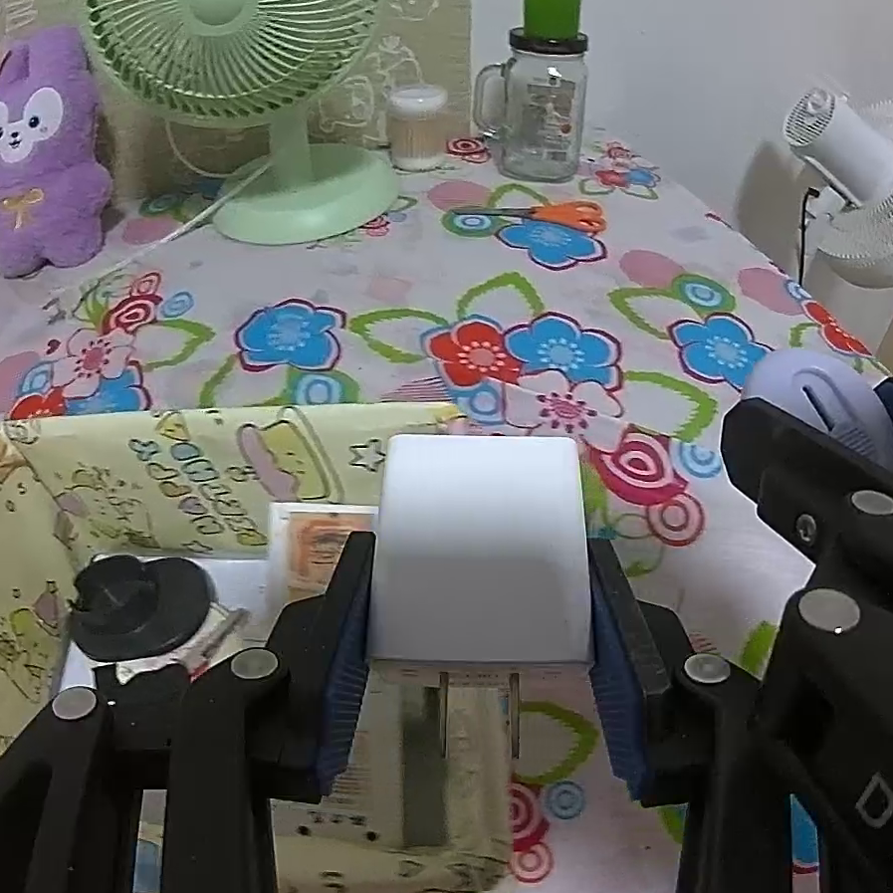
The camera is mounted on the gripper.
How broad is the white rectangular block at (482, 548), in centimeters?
I'd put it at 3.7 cm.
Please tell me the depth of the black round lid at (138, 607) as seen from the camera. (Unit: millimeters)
The camera is 218 mm from the black round lid at (138, 607).
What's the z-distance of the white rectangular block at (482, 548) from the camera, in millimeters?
104 mm, roughly.
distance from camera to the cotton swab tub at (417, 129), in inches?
The depth is 21.3 in.
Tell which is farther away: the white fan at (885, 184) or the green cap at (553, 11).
The white fan is further away.
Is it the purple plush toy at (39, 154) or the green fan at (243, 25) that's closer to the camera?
The green fan, I think.
